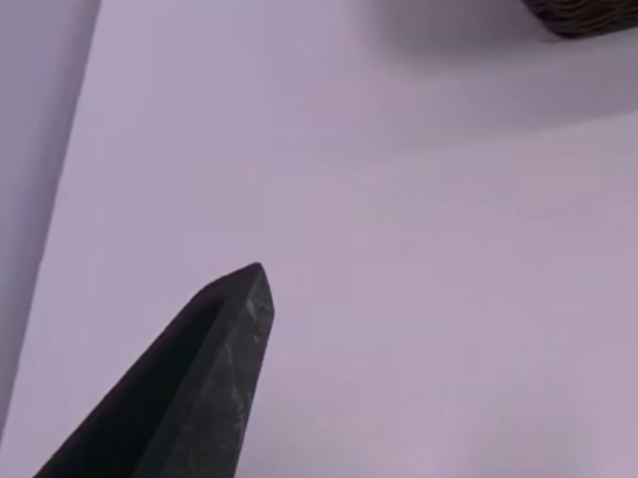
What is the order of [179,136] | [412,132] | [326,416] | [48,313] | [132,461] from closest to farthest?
[132,461] < [326,416] < [412,132] < [48,313] < [179,136]

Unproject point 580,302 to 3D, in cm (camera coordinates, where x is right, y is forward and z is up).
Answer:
(10.2, 31.4, -2.4)

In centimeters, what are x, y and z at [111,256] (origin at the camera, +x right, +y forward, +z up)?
(-9.5, 43.3, -1.0)

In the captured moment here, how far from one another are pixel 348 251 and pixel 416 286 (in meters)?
0.039

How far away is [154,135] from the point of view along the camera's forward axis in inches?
18.51

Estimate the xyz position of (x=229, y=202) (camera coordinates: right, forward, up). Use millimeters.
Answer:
(-40, 422, 17)

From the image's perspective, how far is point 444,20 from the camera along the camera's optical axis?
16.98 inches

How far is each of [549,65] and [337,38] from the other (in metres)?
0.120

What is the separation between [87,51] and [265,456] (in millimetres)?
304

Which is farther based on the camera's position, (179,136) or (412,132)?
(179,136)

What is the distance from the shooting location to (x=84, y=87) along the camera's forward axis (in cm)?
51.6

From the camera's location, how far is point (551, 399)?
0.298 meters

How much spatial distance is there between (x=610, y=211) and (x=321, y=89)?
170 millimetres

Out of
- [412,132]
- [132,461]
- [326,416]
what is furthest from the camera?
[412,132]

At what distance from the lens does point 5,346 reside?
0.434 m

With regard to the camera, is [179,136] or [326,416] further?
[179,136]

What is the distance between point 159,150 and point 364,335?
6.72 inches

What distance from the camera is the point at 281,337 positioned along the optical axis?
0.366 m

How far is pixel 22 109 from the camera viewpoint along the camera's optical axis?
48.2 cm

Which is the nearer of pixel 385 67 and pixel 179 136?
pixel 385 67

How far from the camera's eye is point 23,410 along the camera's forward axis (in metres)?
0.402

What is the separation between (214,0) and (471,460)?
32.4cm

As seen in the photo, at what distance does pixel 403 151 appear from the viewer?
39.4 cm
